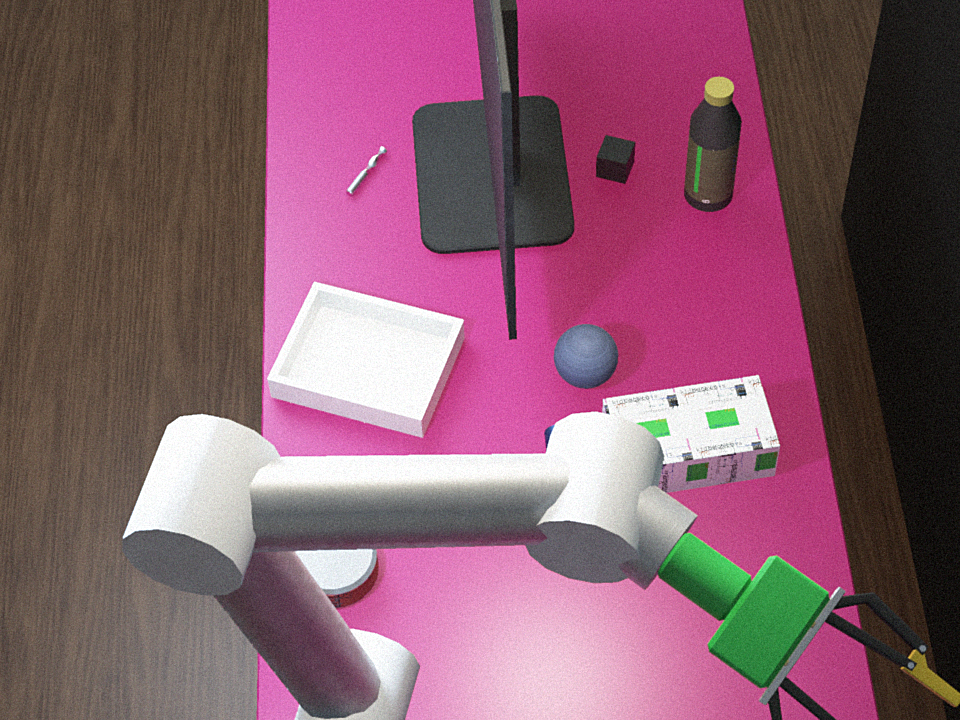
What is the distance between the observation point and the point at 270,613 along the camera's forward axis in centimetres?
141.1

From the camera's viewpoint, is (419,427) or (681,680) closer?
(681,680)

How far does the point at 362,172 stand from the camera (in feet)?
7.064

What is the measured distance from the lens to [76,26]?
10.775ft

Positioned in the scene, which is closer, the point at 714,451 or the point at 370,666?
the point at 370,666

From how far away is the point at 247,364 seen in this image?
285.8 cm

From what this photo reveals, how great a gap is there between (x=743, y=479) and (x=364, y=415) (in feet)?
1.279

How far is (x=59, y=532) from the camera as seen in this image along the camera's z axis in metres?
2.698

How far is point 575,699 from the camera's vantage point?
178.1 cm

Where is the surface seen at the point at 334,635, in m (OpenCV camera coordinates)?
(-0.112, 0.213, 1.475)

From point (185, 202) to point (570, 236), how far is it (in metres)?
1.113

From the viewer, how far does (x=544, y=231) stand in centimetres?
209.5

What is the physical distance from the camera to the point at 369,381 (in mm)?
1994

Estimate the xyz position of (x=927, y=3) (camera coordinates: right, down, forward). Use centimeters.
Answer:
(55.5, -44.2, 237.2)

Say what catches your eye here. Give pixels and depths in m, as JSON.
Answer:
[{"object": "cube", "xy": [615, 159], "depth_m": 2.120}, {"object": "monitor", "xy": [467, 168], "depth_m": 2.152}]

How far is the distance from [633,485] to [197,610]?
133.8cm

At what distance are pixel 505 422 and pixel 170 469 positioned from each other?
0.676 meters

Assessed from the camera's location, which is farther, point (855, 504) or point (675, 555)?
point (855, 504)
